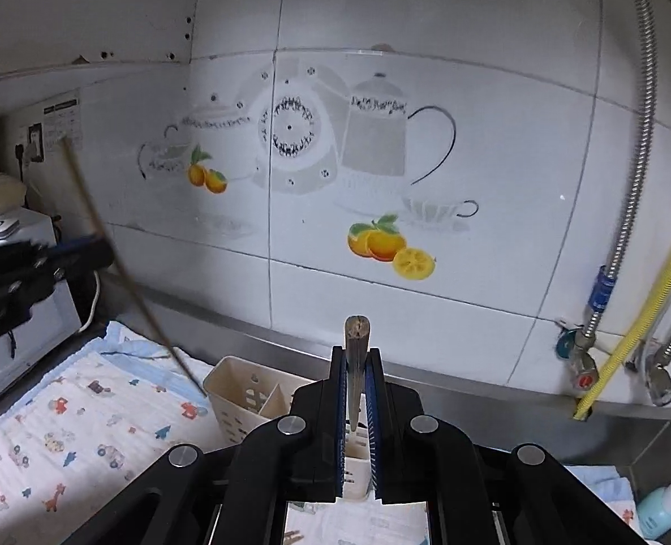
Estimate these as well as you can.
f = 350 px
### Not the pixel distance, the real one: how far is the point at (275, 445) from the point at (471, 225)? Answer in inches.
Roughly 12.3 in

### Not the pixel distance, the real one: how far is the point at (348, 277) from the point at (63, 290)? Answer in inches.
Roughly 21.4 in

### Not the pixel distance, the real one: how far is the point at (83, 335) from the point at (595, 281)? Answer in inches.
Roughly 33.5 in

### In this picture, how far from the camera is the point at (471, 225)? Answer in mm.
Roughly 331 mm

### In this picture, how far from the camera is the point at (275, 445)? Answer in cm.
Roughly 7.2 cm

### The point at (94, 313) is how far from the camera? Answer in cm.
Roughly 59.9 cm

